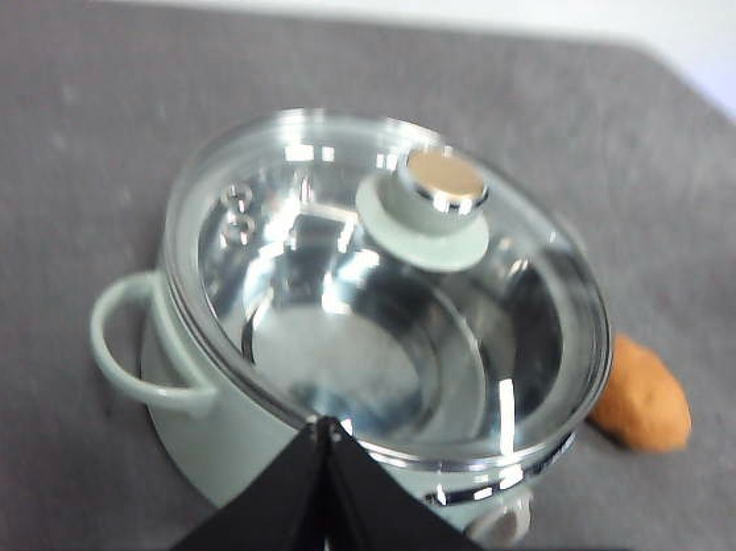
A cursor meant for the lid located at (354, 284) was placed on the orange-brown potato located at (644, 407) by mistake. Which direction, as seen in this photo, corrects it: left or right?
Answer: Left.
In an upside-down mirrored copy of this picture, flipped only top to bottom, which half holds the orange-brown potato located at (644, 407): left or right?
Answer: Right.
